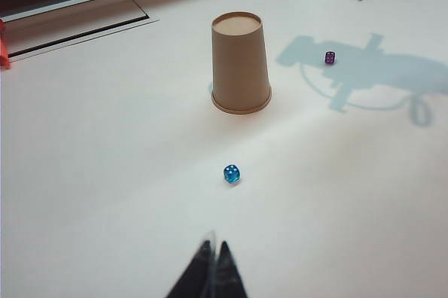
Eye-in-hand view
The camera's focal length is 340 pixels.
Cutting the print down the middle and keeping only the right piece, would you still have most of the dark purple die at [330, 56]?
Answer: yes
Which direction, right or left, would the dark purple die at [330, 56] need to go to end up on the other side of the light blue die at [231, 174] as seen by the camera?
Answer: left
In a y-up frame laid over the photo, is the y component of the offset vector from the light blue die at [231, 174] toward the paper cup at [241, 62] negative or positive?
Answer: positive
